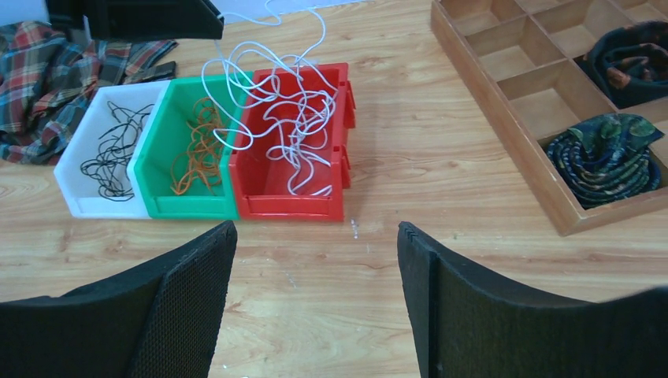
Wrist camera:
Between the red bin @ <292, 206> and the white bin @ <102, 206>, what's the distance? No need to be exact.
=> 254 mm
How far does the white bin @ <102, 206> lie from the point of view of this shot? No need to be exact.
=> 425 mm
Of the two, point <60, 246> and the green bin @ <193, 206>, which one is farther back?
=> point <60, 246>
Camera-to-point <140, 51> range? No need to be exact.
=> 621 mm
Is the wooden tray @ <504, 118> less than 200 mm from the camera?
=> no
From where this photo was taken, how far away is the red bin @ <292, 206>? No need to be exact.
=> 366 mm
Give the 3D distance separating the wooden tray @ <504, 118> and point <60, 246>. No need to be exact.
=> 591 mm
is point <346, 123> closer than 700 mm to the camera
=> yes
